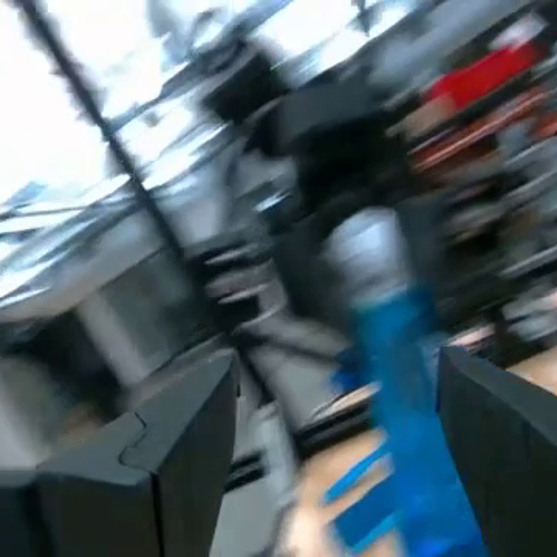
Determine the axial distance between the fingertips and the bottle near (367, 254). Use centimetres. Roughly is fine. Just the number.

15

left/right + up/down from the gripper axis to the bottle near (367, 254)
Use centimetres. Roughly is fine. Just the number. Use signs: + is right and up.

+3, -2

